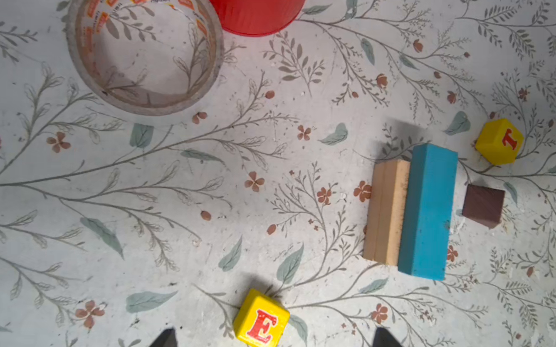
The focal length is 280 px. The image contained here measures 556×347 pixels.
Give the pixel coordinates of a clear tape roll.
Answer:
[144,38]

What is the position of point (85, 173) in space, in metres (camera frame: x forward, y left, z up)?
(0.179, 0.124, 0.000)

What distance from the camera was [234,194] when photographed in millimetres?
206

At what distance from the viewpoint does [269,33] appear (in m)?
0.22

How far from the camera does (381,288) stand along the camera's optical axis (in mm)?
234

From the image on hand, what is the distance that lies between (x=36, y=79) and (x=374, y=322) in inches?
11.53

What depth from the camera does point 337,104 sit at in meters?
0.24

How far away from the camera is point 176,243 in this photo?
0.19 m

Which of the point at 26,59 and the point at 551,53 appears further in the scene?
the point at 551,53

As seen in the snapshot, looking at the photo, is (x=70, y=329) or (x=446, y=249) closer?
(x=70, y=329)

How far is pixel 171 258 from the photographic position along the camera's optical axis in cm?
18.9

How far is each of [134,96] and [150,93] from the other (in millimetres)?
10

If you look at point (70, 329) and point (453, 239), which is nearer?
point (70, 329)

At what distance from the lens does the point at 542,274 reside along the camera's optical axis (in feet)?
0.95

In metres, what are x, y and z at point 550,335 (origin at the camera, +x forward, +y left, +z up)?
(0.284, -0.278, -0.155)

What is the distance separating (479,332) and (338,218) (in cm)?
17.7

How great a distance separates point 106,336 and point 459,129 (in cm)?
33.1

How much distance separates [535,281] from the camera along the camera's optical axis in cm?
28.5
